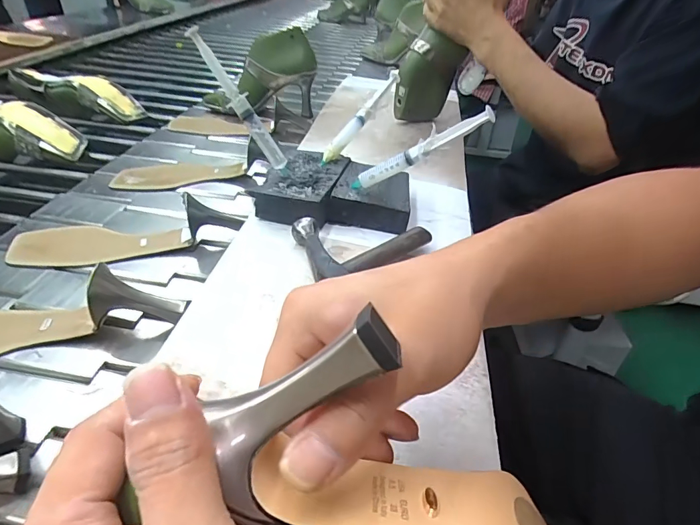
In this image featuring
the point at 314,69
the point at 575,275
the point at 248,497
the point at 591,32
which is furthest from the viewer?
the point at 314,69

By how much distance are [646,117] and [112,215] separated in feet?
2.398

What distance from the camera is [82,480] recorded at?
135mm

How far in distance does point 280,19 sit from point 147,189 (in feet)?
7.141

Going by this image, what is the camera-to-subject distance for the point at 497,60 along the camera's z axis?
0.606 metres

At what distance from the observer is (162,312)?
0.405 metres

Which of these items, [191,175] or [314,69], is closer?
[191,175]

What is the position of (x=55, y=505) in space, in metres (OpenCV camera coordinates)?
(-0.087, 0.072, 0.128)

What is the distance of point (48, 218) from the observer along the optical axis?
0.557 m

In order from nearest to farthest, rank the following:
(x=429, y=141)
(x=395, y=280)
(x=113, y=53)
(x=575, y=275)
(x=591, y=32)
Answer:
1. (x=395, y=280)
2. (x=575, y=275)
3. (x=429, y=141)
4. (x=591, y=32)
5. (x=113, y=53)

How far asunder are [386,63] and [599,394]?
95.1cm

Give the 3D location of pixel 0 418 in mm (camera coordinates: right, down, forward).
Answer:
(-245, 111, 309)

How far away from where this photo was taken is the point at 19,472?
11.22 inches

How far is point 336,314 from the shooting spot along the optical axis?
18.8cm

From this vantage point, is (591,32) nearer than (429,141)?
No

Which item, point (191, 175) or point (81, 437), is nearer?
point (81, 437)

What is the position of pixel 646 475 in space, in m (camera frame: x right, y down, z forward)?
(0.297, 0.213, 0.406)

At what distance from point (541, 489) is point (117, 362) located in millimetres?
434

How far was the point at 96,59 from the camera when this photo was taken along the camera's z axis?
1.199 meters

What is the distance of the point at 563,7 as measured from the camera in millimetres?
842

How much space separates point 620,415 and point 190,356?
462 mm

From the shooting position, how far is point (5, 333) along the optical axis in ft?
1.302

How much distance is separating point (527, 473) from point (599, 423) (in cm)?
10.4
